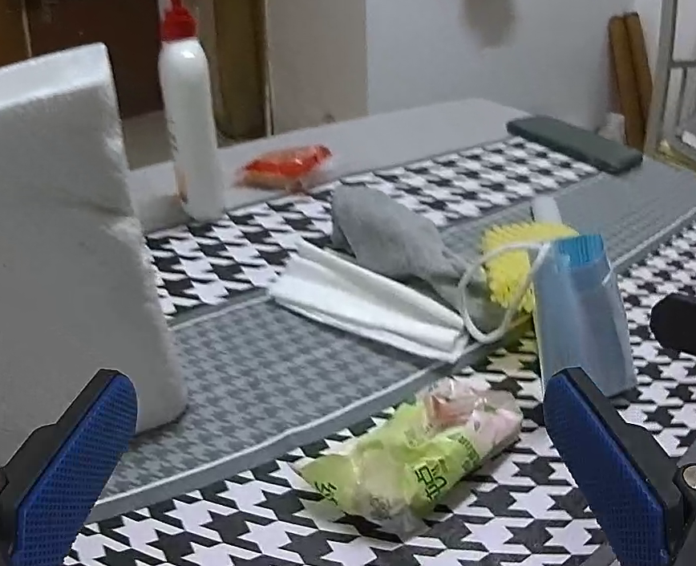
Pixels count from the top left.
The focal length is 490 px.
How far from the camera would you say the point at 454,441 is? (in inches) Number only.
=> 6.9
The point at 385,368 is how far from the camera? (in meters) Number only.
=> 0.256
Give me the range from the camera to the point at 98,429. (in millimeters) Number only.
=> 92
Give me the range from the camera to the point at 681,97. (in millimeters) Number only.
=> 1306
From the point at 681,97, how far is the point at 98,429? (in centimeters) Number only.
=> 180.8
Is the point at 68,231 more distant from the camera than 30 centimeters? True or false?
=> false
